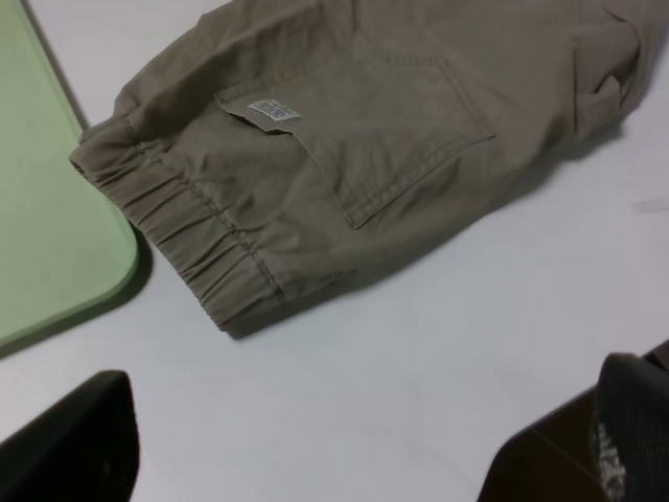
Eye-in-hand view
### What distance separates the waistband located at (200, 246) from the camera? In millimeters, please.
358 mm

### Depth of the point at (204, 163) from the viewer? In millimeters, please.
380 mm

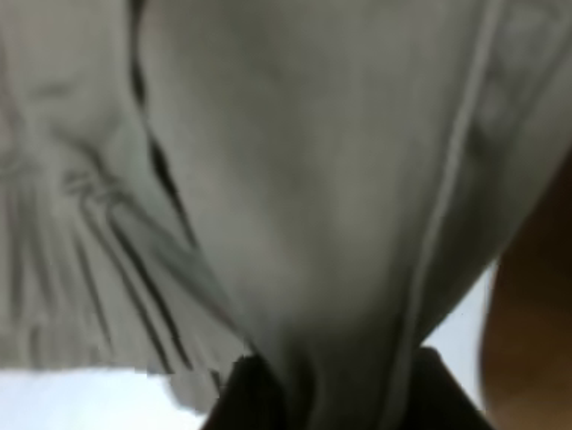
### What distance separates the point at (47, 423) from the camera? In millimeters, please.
302 mm

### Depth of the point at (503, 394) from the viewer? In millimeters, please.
261 mm

